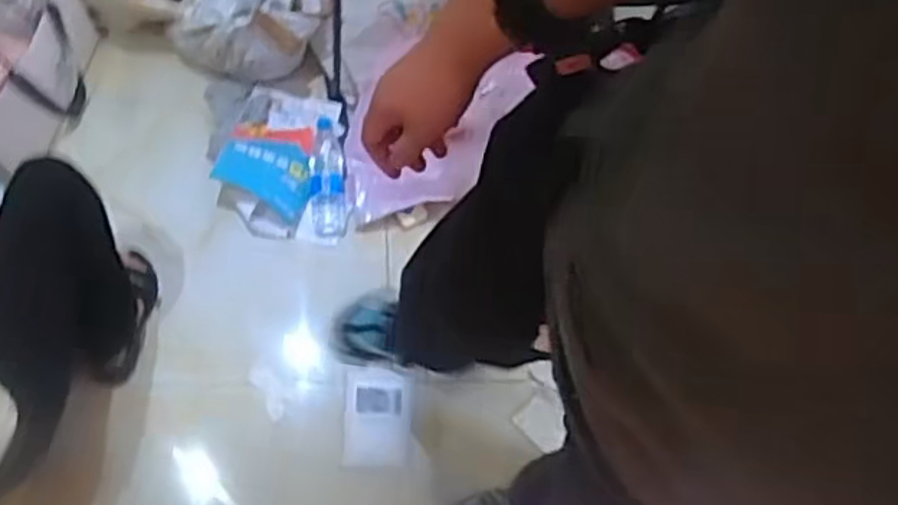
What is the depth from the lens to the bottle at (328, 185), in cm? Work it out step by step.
Opposite edges: (324, 118), (329, 240)
Actual size across the line of sight ≈ 24.1 cm
Size in the image = √((329 − 324)² + (240 − 118)²) = 122 px
Focal length ≈ 850 px
Distance from the camera = focal length × actual size ÷ size in the image = 850 × 24.1 ÷ 122 = 167.9 cm
